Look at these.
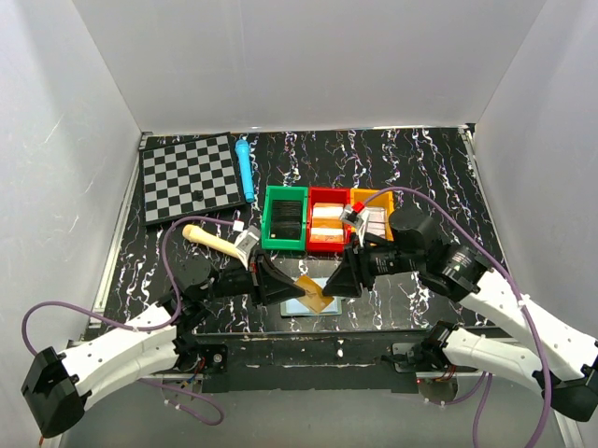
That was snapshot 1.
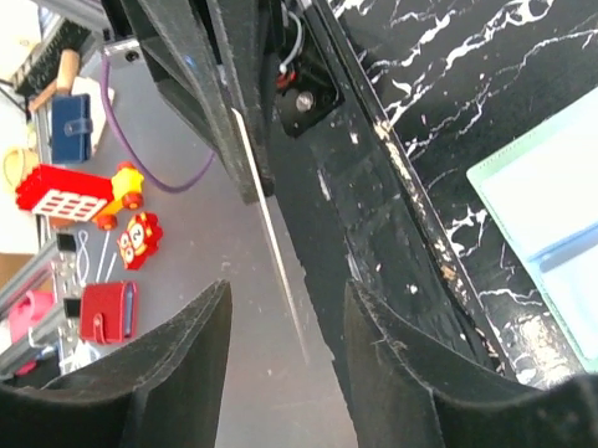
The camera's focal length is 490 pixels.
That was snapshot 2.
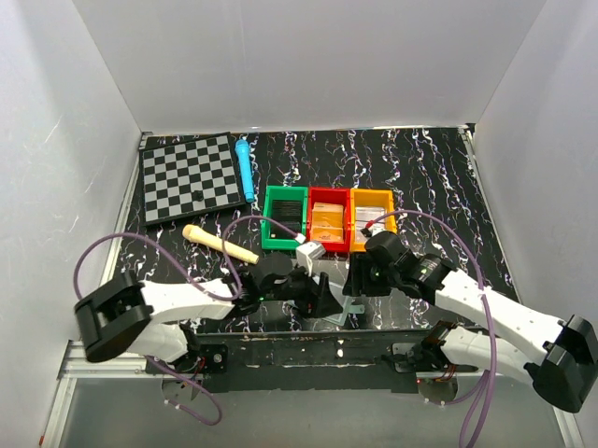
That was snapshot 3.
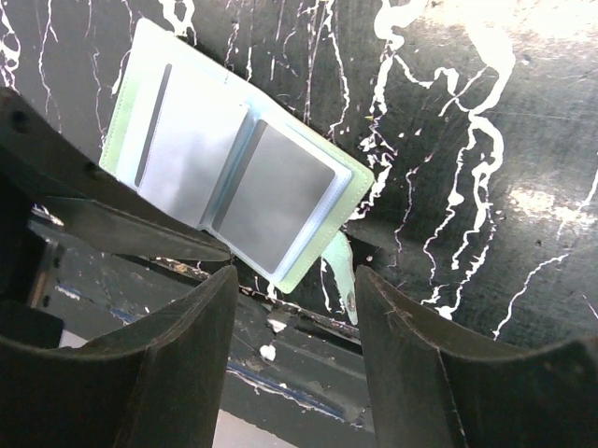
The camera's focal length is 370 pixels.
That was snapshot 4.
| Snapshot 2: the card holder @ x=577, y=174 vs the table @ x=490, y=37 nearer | The card holder |
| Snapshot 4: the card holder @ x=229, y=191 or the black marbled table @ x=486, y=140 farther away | The card holder |
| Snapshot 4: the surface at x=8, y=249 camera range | 5 inches |
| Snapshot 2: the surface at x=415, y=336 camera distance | 4 inches |
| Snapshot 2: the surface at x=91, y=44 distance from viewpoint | 32 inches |
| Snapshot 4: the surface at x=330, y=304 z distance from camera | 10 inches |
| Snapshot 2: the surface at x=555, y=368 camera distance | 13 inches |
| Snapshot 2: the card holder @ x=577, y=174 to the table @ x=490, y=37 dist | 5 inches |
